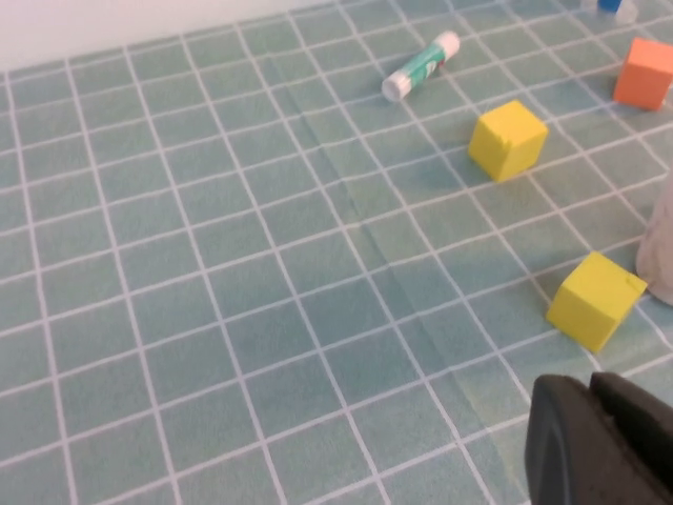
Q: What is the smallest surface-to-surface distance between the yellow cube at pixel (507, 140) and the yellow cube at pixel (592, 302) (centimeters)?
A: about 10cm
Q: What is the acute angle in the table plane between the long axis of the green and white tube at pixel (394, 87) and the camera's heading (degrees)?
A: about 42°
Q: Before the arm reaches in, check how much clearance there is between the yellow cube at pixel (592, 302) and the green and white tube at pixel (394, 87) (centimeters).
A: about 20cm
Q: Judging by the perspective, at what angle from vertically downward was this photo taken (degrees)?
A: about 38°
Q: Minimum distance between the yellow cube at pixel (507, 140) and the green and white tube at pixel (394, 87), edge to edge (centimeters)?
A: about 7cm
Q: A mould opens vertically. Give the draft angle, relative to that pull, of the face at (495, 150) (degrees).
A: about 2°
